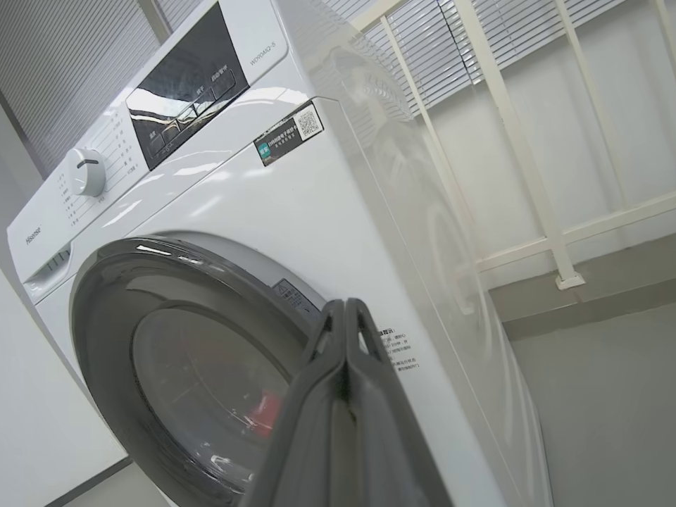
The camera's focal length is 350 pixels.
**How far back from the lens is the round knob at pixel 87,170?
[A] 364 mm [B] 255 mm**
[A]

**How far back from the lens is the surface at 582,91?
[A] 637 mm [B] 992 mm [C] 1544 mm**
[B]

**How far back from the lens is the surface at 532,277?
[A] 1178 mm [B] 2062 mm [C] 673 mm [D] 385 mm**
[A]

